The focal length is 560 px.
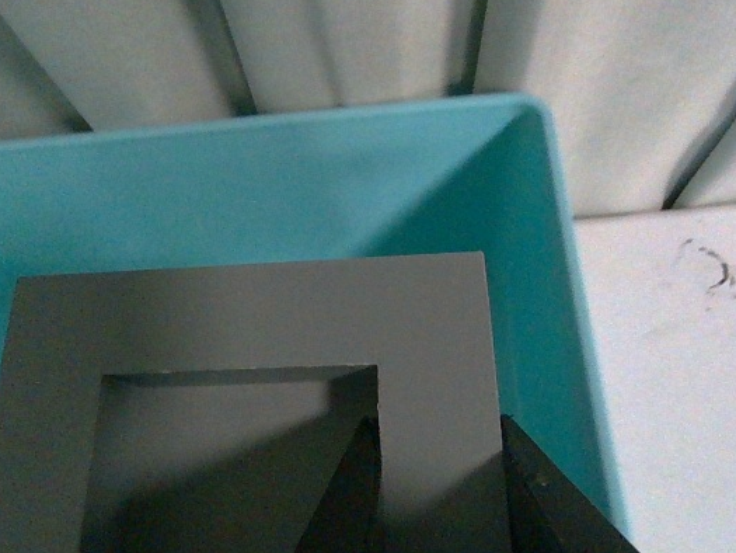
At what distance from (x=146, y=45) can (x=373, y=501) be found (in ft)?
0.575

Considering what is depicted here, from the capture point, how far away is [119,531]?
0.306 feet

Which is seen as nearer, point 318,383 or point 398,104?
point 318,383

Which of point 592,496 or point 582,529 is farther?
point 592,496

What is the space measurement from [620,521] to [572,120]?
15.7 cm

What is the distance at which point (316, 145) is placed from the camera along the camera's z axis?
8.34 inches

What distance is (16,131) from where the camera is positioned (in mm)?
238

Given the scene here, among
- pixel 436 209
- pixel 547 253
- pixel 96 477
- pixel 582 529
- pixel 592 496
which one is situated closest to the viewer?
pixel 582 529

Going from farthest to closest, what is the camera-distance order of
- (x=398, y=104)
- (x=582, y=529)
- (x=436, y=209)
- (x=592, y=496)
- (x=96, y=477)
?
1. (x=436, y=209)
2. (x=398, y=104)
3. (x=592, y=496)
4. (x=96, y=477)
5. (x=582, y=529)

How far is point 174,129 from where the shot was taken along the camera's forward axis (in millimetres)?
212

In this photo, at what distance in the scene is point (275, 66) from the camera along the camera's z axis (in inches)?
7.80

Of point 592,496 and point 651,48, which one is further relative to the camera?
point 651,48

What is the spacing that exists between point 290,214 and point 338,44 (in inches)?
3.08

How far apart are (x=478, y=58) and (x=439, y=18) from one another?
0.079ft

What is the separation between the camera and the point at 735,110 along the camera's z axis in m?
0.240

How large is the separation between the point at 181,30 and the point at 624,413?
22.8 centimetres

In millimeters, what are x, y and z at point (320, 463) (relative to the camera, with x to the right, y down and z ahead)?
(-8, 33, 97)

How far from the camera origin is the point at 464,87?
21.7cm

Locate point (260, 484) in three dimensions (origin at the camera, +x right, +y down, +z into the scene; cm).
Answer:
(-1.9, 3.7, 9.7)

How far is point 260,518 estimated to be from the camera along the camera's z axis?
0.095 m

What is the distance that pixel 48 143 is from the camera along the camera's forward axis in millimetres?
219

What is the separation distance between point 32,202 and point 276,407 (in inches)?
8.00

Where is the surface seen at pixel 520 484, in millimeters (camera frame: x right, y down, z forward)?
(22, 30, 78)
